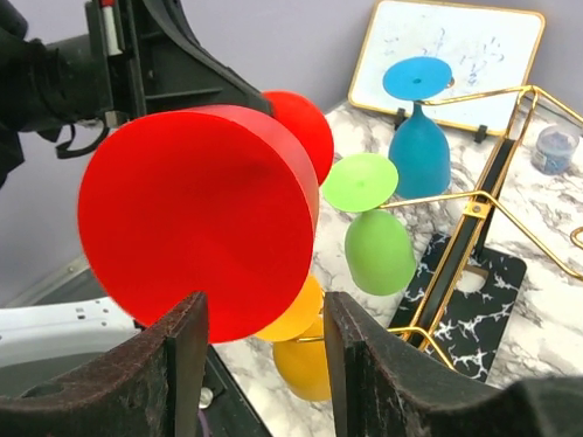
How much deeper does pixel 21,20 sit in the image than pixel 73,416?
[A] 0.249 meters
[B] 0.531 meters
A
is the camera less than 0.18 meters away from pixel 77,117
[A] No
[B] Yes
A
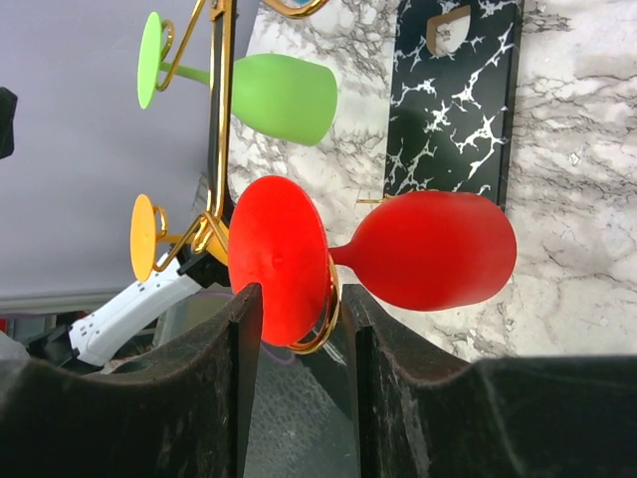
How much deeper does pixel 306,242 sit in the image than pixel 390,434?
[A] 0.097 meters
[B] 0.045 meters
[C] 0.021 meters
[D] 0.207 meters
A
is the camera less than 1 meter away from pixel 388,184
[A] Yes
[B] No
A
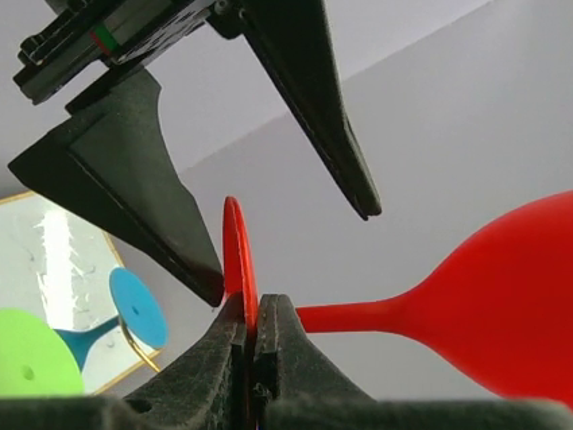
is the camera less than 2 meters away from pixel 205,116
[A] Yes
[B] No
A
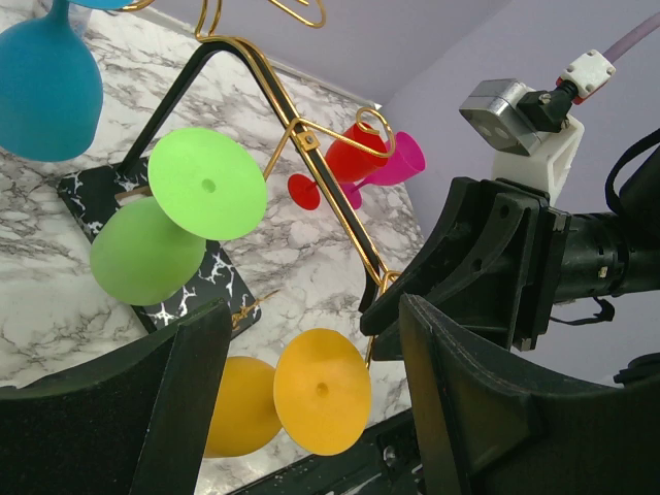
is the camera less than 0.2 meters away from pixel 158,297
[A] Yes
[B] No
B
